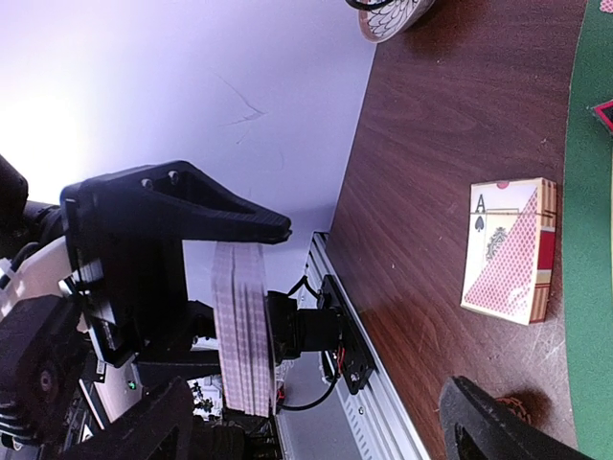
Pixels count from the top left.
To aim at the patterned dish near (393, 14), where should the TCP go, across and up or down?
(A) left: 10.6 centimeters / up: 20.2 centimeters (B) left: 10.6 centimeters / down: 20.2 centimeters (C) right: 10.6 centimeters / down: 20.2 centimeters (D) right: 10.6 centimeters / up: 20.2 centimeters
D
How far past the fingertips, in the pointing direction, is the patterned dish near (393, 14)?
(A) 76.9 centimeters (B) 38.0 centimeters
B
